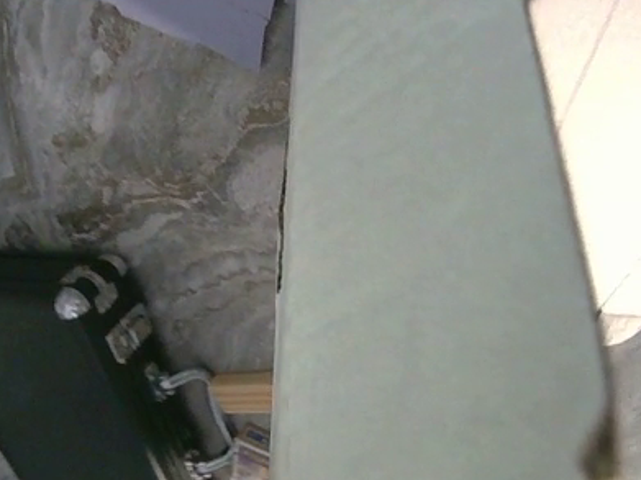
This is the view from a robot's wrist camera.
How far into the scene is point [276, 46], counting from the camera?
I'd say 32.4 centimeters.
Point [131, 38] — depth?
Point [131, 38] sits about 35.2 centimeters away.
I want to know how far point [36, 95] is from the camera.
Somewhere near 40.2 centimeters.
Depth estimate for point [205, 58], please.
Looks like 34.3 centimeters.
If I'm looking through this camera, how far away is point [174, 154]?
Around 38.5 centimeters.
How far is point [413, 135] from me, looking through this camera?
7.6 centimeters from the camera.
